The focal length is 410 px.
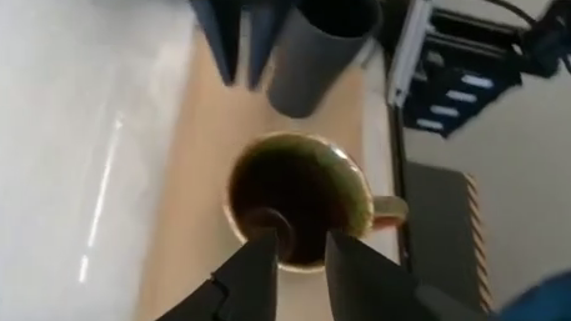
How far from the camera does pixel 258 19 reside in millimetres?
232

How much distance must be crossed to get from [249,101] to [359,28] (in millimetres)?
163

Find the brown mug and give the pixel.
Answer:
(299,196)

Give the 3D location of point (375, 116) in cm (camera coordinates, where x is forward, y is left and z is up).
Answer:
(51.4, -11.1, 5.4)

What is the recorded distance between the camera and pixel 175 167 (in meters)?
0.409

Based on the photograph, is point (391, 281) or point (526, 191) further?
point (526, 191)

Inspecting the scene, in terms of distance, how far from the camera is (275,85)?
421mm

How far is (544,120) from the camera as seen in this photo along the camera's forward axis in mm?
1877

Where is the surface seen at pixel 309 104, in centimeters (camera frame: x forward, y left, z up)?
(42.8, -2.4, 5.9)

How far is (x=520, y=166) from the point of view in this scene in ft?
5.624

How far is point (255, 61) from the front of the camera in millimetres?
248

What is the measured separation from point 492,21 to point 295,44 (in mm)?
418

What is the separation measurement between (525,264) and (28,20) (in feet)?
5.450

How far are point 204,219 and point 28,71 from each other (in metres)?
0.280

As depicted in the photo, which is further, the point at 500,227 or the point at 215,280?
the point at 500,227

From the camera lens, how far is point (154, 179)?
442 mm

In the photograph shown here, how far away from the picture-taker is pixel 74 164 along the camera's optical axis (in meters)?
0.424

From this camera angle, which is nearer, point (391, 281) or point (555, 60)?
point (391, 281)
